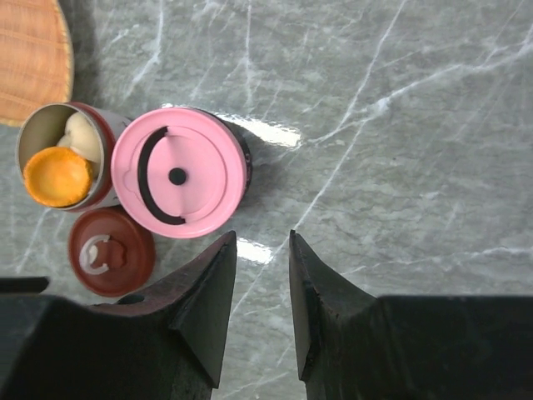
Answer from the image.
> the pink round lid at pixel [178, 162], width
a. 23.5 cm
b. 6.5 cm
c. 44.6 cm
d. 12.3 cm
d
> Along the viewing direction, how far away is the brown lid at pixel [112, 250]?
a. 39.8 cm
b. 62.1 cm
a
> What's the as-the-crow-flies distance from the pink round lid at pixel [178, 162] to the brown lid at pixel [112, 250]?
a. 17.7 cm
b. 27.4 cm
a
